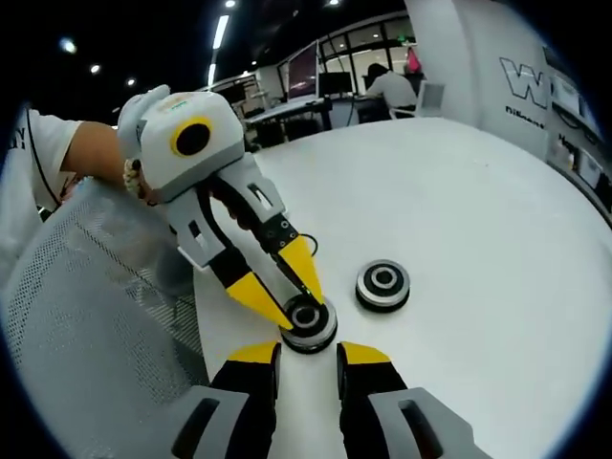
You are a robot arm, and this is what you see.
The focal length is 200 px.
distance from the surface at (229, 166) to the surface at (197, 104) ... 5.9 cm.
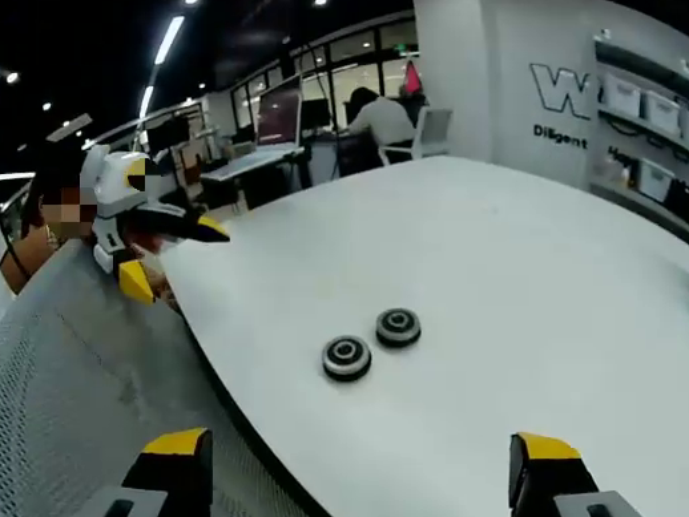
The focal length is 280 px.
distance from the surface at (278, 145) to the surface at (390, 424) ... 84.2 cm.
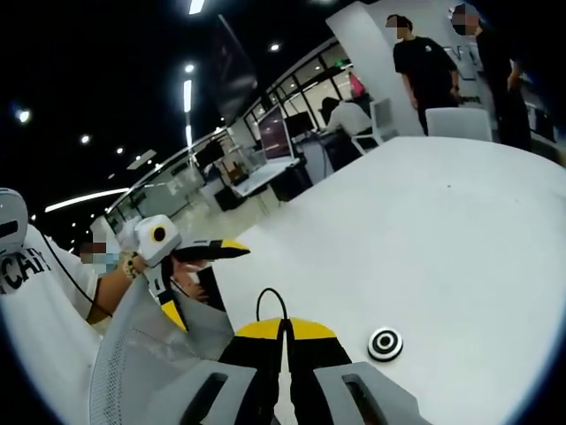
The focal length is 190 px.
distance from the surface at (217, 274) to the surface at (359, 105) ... 222.2 cm.
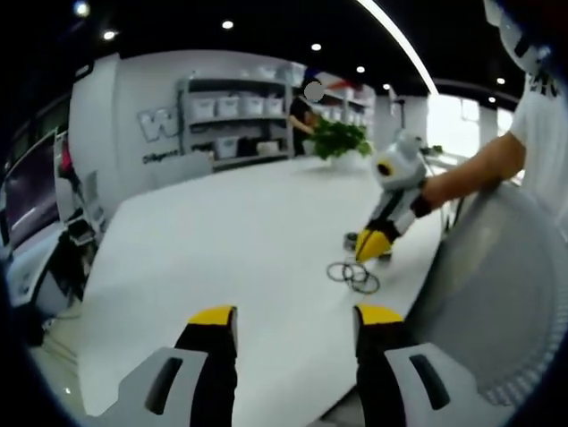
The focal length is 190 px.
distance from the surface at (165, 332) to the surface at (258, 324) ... 13.0 cm.
